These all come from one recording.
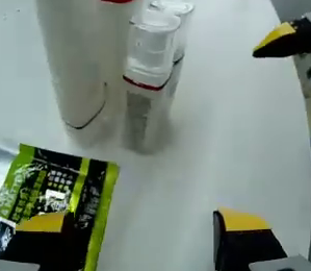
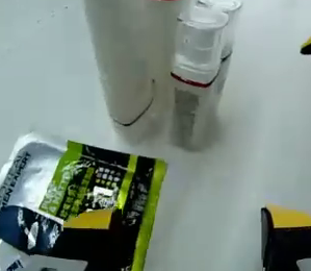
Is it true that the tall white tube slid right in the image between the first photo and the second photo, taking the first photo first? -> yes
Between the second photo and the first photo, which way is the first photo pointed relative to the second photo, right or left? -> right
